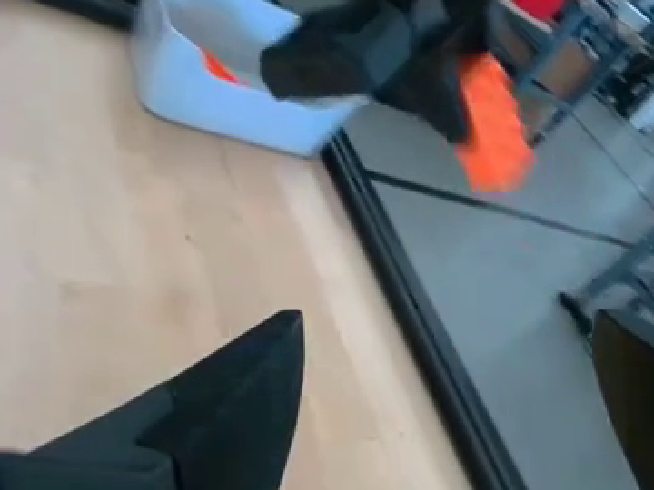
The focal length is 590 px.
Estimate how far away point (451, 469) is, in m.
0.410
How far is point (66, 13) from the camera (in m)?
0.513
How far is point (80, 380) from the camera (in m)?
0.302
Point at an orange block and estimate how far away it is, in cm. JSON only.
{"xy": [495, 156], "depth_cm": 31.9}
